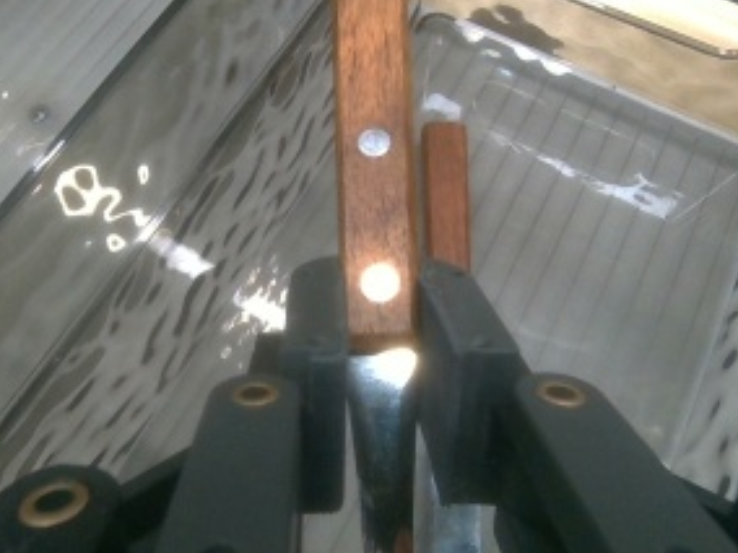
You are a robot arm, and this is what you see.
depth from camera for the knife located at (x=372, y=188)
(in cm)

8.6

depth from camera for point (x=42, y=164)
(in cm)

12.4

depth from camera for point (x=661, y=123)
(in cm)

23.0

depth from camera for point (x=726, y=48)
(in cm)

20.3

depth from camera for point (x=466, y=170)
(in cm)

20.2

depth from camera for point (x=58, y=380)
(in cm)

11.6

